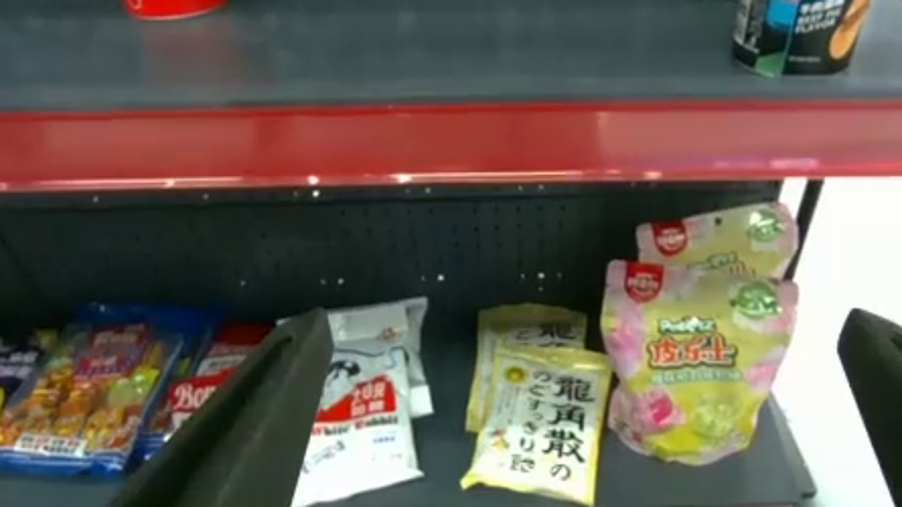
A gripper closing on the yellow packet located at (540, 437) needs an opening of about 11.4cm.
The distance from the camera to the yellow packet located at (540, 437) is 67.5cm.
